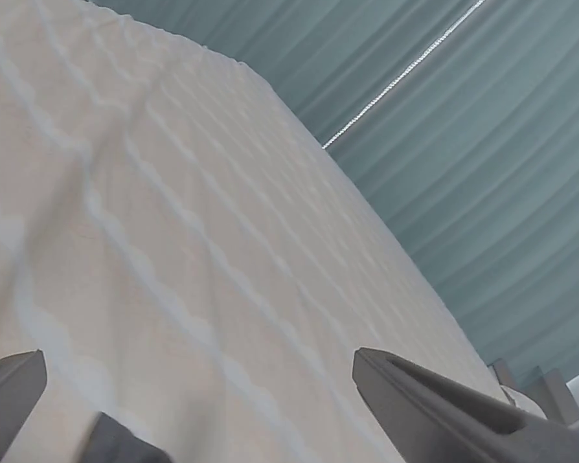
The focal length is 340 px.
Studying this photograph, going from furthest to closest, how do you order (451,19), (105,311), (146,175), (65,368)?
1. (451,19)
2. (146,175)
3. (105,311)
4. (65,368)

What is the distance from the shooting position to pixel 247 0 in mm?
1298

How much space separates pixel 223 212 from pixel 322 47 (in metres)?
1.270

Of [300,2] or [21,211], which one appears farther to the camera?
[300,2]

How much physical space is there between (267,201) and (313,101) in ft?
3.654

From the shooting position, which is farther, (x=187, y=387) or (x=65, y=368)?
(x=187, y=387)

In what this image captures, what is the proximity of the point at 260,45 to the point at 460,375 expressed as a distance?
1388 mm

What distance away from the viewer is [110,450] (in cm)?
10.6

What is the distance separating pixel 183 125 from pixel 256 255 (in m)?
0.166

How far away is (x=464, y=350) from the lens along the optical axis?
98.1 centimetres

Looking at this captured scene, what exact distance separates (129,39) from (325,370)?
17.51 inches

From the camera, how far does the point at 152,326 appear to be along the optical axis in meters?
0.162

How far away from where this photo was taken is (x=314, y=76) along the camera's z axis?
4.426ft

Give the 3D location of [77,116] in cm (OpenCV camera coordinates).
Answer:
(-14.8, -8.2, 19.7)

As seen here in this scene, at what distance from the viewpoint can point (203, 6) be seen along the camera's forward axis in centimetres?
133.8

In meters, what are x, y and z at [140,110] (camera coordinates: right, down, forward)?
(-0.136, -0.114, 0.281)

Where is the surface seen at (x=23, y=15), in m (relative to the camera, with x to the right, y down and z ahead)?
(-0.228, -0.194, 0.199)

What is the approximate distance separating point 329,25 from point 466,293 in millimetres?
1289

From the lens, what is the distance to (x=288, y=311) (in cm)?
28.8

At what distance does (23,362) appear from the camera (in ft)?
0.222

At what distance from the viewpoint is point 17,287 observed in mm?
108

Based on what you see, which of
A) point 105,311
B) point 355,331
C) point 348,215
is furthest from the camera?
point 348,215

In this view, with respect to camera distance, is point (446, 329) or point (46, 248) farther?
point (446, 329)
